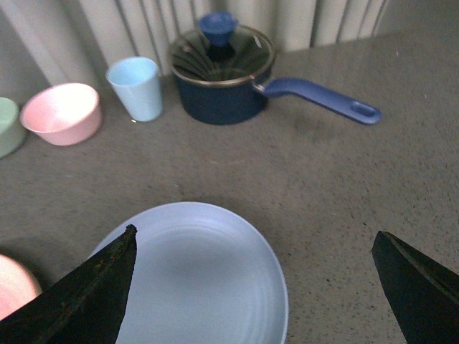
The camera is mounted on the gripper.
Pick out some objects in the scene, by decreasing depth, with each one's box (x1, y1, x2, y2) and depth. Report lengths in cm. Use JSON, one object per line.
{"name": "pink bowl", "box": [20, 83, 102, 145], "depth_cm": 50.1}
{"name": "light blue cup", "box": [106, 57, 163, 122], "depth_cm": 48.9}
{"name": "dark blue saucepan", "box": [169, 12, 382, 125], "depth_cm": 45.8}
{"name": "green bowl", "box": [0, 97, 27, 158], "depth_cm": 45.2}
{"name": "light blue plate", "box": [93, 202, 288, 344], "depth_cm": 32.5}
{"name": "pink bowl", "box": [0, 254, 42, 320], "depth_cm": 30.5}

